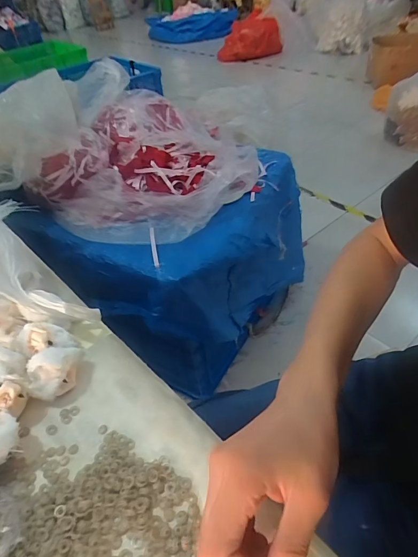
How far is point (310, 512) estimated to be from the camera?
21.2 centimetres

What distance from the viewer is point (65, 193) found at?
0.907 meters

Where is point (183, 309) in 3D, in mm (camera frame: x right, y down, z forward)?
(-60, 71, 816)

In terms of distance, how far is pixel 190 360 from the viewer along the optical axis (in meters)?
0.957

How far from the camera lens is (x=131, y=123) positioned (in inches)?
39.86

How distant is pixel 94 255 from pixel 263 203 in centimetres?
45.4

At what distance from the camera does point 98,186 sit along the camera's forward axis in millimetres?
886

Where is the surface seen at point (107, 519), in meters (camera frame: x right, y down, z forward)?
(-0.081, 0.192, 0.280)

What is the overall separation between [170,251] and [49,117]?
407 mm

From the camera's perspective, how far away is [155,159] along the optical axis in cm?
89.9

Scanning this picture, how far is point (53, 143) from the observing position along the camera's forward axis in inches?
33.56

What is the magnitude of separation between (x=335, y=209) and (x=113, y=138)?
1.160m

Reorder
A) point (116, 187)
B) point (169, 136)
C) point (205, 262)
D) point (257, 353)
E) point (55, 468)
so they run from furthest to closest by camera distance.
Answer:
point (257, 353) > point (169, 136) > point (116, 187) > point (205, 262) > point (55, 468)

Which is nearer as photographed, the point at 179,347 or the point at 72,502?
the point at 72,502

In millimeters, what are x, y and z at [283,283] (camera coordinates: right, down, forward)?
(255, 16, 1202)

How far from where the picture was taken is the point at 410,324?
4.037 ft

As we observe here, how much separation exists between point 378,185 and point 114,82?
5.837 ft

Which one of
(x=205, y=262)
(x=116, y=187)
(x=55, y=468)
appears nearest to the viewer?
(x=55, y=468)

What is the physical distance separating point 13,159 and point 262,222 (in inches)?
23.58

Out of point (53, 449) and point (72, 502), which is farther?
point (53, 449)

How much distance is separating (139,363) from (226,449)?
184 mm

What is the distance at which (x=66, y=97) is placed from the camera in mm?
834

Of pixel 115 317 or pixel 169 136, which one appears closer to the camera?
pixel 115 317
